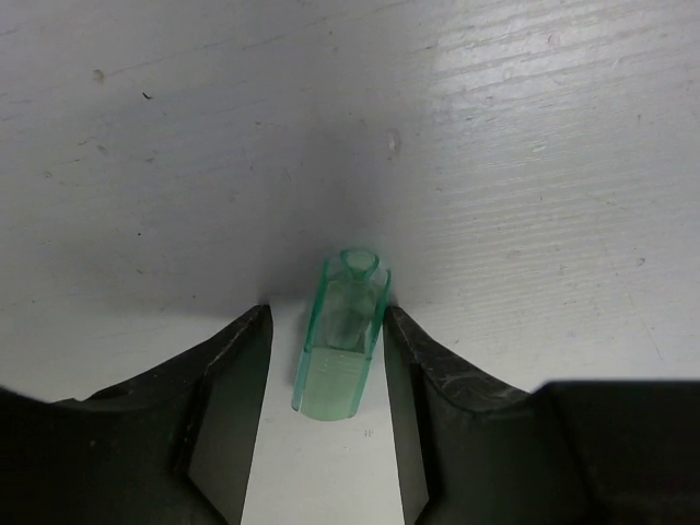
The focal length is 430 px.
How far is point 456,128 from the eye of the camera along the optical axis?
0.104m

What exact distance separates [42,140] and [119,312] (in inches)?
2.54

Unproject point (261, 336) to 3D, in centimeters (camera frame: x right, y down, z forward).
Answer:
(-2.5, 2.2, 13.5)

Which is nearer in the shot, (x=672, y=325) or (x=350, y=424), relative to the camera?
(x=672, y=325)

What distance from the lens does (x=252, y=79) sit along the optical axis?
96 mm

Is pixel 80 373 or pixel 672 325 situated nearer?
pixel 672 325

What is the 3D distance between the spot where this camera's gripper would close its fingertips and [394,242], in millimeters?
38

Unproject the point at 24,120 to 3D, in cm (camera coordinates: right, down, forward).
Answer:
(-7.7, -3.5, 10.2)

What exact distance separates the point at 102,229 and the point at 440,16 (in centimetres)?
10.6

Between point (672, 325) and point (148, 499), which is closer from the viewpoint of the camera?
point (148, 499)

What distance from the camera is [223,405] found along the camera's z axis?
0.309ft

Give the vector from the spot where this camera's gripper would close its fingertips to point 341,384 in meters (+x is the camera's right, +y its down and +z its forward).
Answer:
(0.005, 0.026, 0.008)

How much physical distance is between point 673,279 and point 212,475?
0.492ft

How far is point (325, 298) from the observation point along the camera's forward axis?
134mm

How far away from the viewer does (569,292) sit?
0.143m

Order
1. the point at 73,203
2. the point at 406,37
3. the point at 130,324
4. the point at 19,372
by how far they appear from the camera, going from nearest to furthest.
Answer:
1. the point at 406,37
2. the point at 73,203
3. the point at 130,324
4. the point at 19,372

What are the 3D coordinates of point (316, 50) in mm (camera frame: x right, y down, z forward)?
(-5, -47, 92)

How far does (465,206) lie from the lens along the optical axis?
12.0cm

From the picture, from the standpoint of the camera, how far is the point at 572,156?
109 millimetres

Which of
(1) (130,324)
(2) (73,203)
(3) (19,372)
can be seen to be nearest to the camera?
(2) (73,203)

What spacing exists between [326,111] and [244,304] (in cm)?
7.4

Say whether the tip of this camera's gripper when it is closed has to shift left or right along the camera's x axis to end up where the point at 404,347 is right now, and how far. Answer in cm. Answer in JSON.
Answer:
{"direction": "right", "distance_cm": 2.0}

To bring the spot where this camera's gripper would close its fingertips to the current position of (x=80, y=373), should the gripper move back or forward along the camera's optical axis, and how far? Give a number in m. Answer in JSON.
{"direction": "forward", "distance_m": 0.026}

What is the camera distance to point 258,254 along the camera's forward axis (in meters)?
0.132

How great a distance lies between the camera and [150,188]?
11.6cm

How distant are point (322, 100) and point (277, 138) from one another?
0.015m

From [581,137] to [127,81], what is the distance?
109 millimetres
